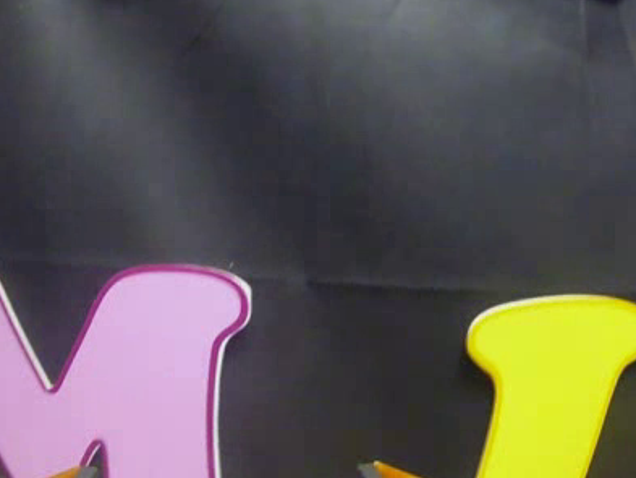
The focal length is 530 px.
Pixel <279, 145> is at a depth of 384 mm.
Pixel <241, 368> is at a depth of 366 mm.
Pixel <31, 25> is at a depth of 420 mm.
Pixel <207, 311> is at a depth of 371 mm.
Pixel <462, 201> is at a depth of 369 mm.
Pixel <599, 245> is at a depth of 358 mm.
